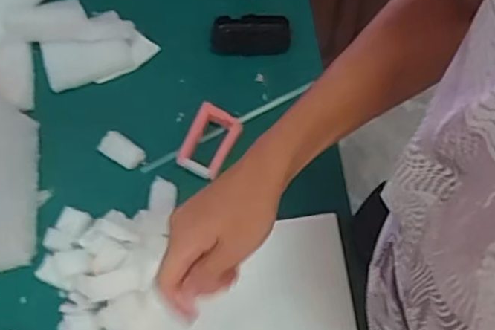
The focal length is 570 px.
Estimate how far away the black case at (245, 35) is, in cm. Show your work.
Endpoints: (209, 35), (291, 35)
True size: about 11.9 cm
Apparent size = 291 - 209 = 82 px
Distance = focal length * true size / apparent size = 570 * 11.9 / 82 = 82.7 cm
